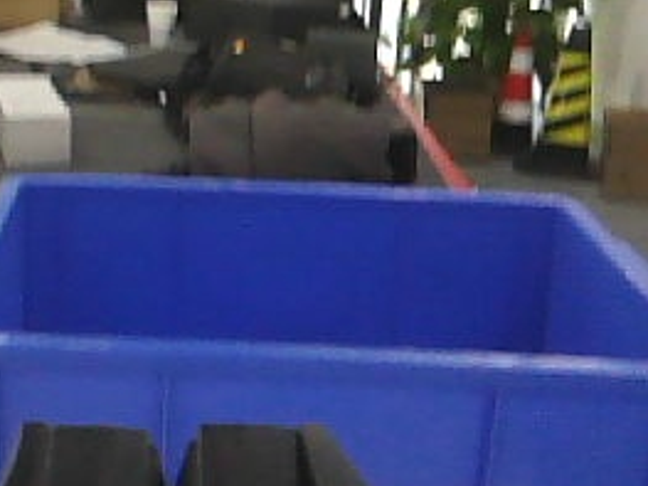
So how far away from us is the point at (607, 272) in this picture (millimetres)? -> about 896mm
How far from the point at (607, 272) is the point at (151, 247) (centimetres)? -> about 36.0cm
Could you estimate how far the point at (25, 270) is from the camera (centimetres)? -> about 99.7cm
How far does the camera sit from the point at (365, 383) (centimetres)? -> about 70.7cm
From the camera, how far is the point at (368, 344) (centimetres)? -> about 104.9cm
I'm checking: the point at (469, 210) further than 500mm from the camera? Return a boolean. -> true
